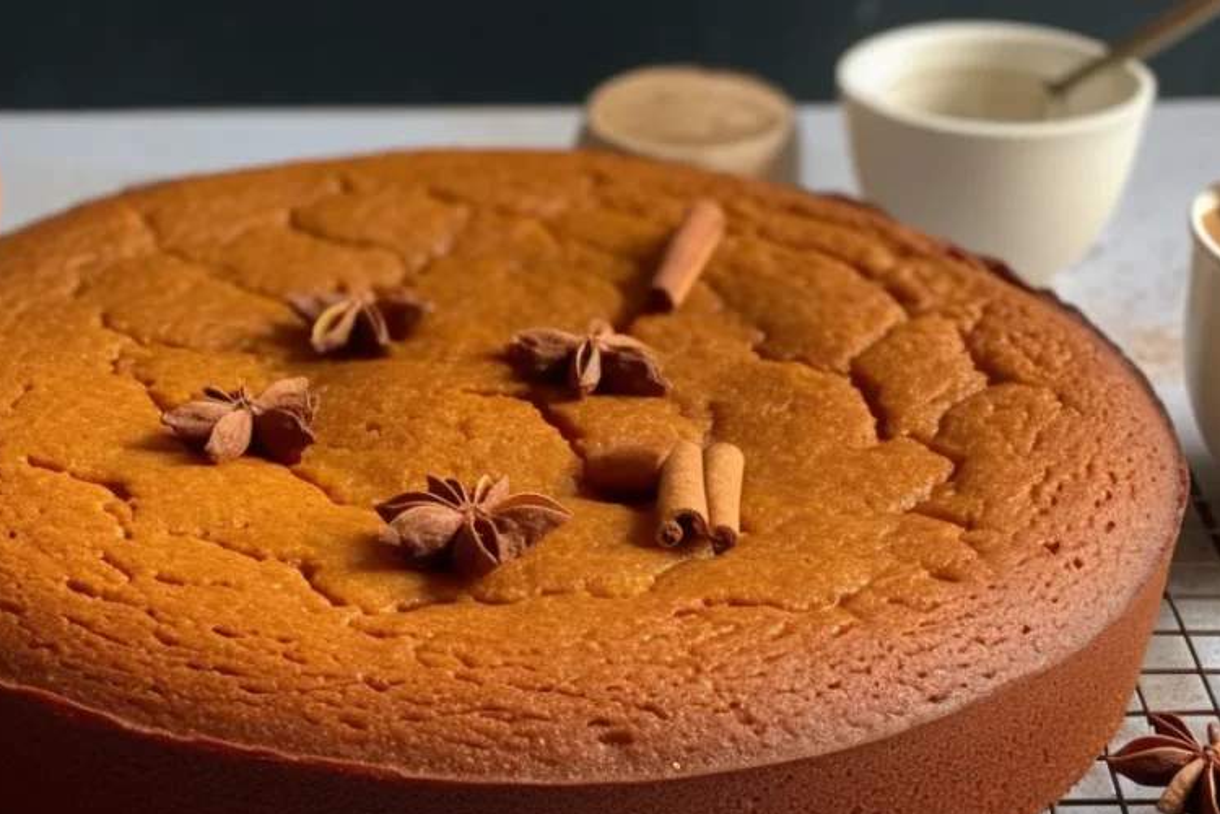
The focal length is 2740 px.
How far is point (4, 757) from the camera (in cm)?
44.6
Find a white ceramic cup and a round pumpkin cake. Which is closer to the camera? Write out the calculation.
White ceramic cup: at (993, 158), depth ≈ 62.6 cm
Round pumpkin cake: at (511, 682), depth ≈ 43.8 cm
Depths: 43.8 < 62.6
Answer: round pumpkin cake
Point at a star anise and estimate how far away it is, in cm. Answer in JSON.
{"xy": [1215, 774], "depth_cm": 47.2}
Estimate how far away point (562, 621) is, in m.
0.45
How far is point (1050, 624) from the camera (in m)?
0.46
